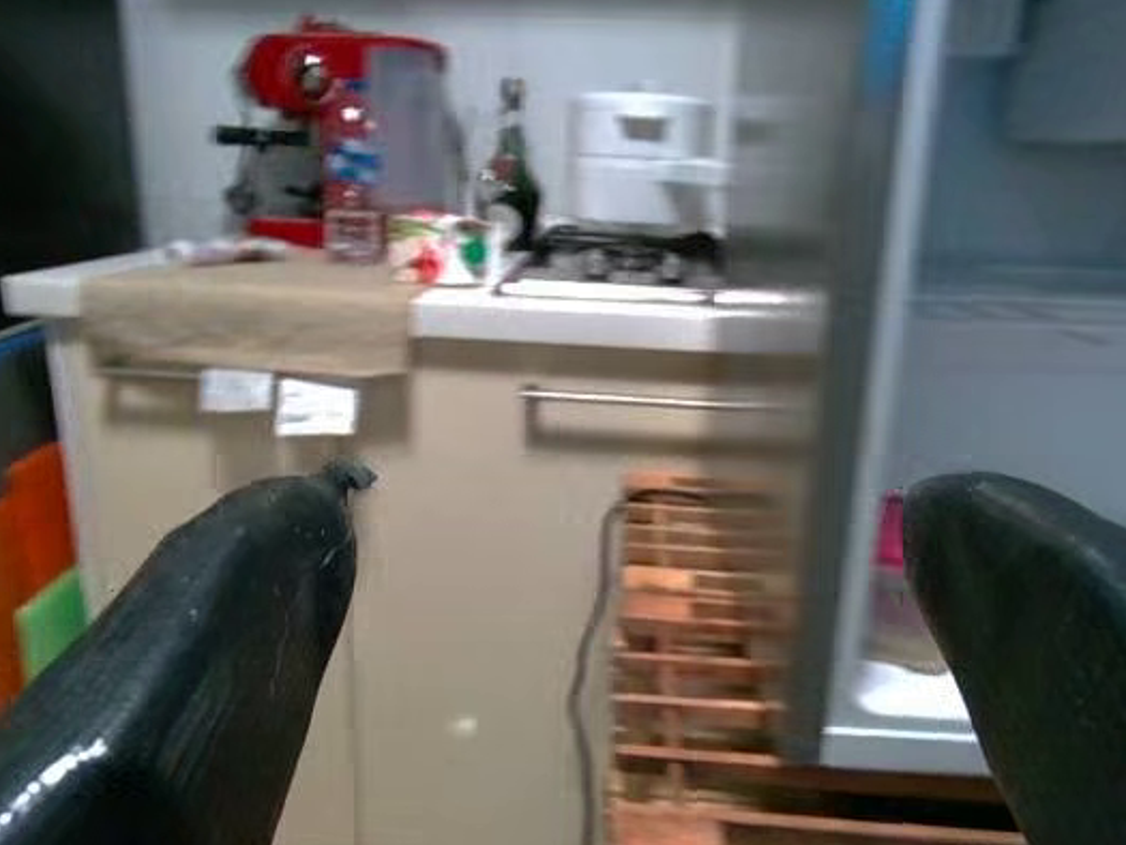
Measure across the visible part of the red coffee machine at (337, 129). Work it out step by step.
Actual size ≈ 30.1 cm
Edge pixels: (218, 142), (446, 119)
Size in the image = √((446 − 218)² + (142 − 119)²) = 229 px
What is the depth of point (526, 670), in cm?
90.7
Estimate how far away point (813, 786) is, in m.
0.444
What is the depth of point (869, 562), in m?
0.408
